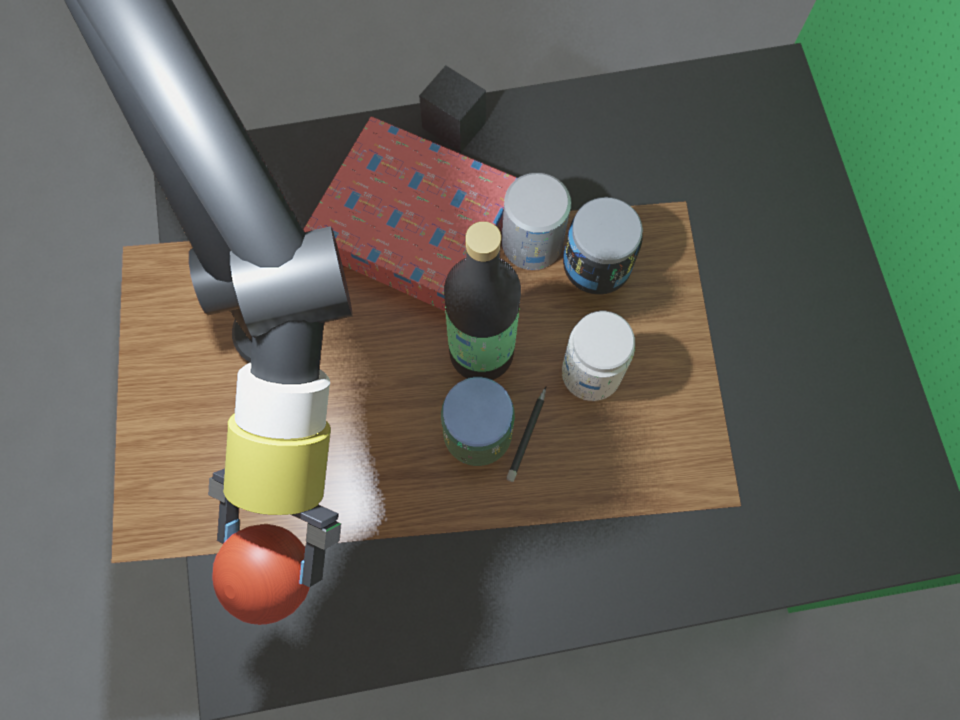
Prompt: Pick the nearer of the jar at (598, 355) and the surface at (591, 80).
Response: the jar at (598, 355)

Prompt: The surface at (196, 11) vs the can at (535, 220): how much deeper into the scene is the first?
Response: ~41.2 inches

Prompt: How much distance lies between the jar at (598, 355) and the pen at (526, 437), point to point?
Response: ~5.6 inches

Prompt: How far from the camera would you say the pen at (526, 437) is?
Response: ~40.9 inches

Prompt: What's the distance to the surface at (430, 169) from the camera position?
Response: ~43.2 inches

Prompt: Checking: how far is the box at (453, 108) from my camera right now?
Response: ~43.4 inches

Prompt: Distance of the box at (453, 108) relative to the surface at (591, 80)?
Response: ~8.4 inches

